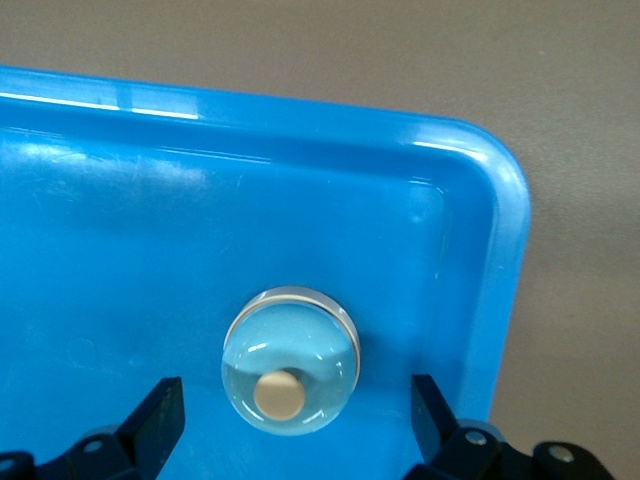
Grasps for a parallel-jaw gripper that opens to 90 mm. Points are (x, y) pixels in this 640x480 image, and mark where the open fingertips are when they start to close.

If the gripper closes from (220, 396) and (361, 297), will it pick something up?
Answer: Yes

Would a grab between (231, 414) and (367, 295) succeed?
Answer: Yes

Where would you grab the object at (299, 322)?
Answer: [[205, 323], [380, 380]]

